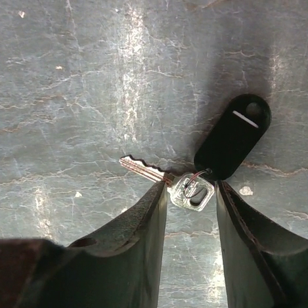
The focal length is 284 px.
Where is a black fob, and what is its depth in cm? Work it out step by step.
Location: (233, 136)
Edge pixels: (215, 124), (252, 149)
Apparent size = sqrt((252 - 215)**2 + (149 - 124)**2) = 45 px
True size ~ 2.2 cm
Distance from the camera = focal length * true size / apparent size = 284 * 2.2 / 45 = 13.9 cm
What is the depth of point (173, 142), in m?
0.145
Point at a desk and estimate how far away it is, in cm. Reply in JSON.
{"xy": [16, 75], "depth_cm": 13.8}
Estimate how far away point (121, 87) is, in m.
0.135
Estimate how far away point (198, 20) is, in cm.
11.9
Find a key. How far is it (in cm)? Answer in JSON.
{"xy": [171, 179], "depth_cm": 15.4}
